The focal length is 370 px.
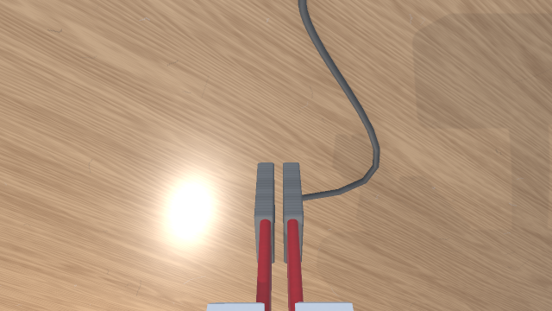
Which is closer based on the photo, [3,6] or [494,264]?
[3,6]

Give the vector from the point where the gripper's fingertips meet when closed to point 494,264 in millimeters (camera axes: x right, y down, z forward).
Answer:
(208, 92, 207)

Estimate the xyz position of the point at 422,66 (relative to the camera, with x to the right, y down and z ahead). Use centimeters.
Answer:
(9.4, -5.7, 24.0)

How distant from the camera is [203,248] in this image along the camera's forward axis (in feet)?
1.104

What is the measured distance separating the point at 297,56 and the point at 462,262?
0.852 ft

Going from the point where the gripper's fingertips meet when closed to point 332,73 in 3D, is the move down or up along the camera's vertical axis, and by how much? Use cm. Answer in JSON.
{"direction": "up", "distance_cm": 6.4}

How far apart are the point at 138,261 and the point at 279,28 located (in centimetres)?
24.8

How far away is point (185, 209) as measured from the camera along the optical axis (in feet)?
1.013

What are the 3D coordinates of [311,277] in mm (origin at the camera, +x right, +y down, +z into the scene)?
(35, 119, 363)

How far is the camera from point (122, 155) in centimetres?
27.6

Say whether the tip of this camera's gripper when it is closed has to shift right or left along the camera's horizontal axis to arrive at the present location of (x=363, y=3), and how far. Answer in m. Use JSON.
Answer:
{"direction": "right", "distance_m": 0.050}

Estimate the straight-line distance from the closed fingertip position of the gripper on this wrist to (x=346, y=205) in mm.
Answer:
172

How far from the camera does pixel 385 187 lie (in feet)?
0.980

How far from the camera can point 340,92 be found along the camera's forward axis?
0.250 metres

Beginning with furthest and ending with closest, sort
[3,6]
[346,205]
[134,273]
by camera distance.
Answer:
[134,273], [346,205], [3,6]

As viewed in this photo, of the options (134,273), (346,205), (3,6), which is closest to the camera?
(3,6)

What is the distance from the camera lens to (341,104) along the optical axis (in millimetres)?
255

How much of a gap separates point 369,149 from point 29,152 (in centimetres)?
25.1

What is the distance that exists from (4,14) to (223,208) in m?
0.194

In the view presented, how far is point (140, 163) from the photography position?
0.281 m

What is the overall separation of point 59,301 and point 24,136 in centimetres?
20.2

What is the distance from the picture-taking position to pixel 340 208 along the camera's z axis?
31.1 centimetres

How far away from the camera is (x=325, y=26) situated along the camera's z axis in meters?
0.224

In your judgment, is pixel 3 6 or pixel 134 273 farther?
pixel 134 273

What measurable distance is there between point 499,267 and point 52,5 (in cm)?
42.1

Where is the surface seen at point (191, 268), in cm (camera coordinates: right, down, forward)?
(-8.0, 10.6, 35.2)
